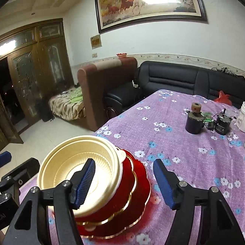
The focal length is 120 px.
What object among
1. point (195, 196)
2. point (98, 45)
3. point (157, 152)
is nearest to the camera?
point (195, 196)

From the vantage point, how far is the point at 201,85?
105.0 centimetres

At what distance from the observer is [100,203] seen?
0.106 metres

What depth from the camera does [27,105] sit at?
2.075m

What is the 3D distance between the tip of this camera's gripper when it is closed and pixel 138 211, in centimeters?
8.7

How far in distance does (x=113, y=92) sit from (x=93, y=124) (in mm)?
495

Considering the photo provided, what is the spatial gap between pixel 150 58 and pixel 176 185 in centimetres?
183.7

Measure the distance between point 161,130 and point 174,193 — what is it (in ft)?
0.996

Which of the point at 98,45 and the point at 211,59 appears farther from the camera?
the point at 98,45

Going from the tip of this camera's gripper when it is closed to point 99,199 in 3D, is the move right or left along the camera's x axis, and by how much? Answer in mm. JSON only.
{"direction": "left", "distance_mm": 29}

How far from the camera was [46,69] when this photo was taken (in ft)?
7.238

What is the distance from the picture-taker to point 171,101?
51.8 cm

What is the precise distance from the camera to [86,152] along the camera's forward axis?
0.684ft

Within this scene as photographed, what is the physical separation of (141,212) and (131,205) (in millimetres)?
22

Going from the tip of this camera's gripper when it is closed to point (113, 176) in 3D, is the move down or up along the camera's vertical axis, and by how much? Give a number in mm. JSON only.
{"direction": "down", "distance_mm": 22}

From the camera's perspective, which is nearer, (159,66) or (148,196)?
(148,196)

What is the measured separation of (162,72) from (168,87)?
0.216 m

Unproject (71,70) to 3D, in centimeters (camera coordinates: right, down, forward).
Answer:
(-142.1, -147.3, 280.9)

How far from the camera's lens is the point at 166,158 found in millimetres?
263

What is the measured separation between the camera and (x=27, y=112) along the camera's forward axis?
2.115 meters

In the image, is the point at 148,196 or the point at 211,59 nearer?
the point at 148,196

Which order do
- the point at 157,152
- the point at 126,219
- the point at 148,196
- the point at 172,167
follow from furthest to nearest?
the point at 157,152 → the point at 172,167 → the point at 148,196 → the point at 126,219

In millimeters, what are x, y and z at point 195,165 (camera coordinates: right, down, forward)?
(178, 102, 226)

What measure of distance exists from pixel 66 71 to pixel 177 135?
10.651 feet

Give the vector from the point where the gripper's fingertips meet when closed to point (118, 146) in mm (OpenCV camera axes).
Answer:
(-13, 21, 187)

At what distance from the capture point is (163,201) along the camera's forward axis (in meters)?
0.174

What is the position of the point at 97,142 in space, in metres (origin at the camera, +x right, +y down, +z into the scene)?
(-0.042, 0.033, 0.193)
